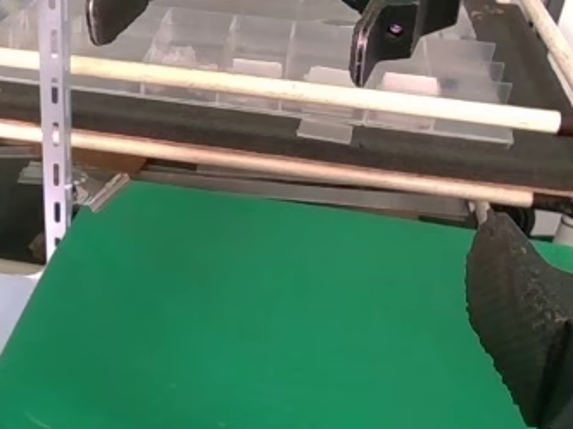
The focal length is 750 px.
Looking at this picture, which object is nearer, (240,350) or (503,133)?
(240,350)

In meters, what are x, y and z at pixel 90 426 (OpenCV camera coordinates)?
(-0.150, 0.162, 0.561)

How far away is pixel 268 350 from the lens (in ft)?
2.139

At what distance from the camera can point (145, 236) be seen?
0.750m

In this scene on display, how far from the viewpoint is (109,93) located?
1.045 m

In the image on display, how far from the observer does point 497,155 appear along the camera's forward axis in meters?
1.012

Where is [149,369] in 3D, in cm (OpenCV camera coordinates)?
(-11.4, 12.8, 61.3)

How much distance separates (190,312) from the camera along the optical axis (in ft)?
2.209

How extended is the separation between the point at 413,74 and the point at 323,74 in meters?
0.131

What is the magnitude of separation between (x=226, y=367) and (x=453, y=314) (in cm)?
22.4

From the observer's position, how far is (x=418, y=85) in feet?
3.428

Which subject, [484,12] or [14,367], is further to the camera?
[484,12]

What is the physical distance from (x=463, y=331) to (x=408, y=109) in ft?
1.191

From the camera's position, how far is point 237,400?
60.1 centimetres

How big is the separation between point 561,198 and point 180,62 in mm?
528

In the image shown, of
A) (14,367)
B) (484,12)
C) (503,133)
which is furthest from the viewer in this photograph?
(484,12)

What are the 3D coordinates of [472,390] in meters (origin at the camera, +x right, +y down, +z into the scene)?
(0.150, 0.145, 0.648)

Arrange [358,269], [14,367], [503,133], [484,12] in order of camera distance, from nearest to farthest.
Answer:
[14,367] → [358,269] → [503,133] → [484,12]

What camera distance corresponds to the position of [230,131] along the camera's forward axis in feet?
3.340

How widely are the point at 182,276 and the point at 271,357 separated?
0.411 ft

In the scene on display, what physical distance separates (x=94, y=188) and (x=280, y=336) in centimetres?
29.4

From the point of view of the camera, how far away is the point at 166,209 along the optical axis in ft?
2.592

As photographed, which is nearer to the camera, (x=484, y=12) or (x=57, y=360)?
(x=57, y=360)
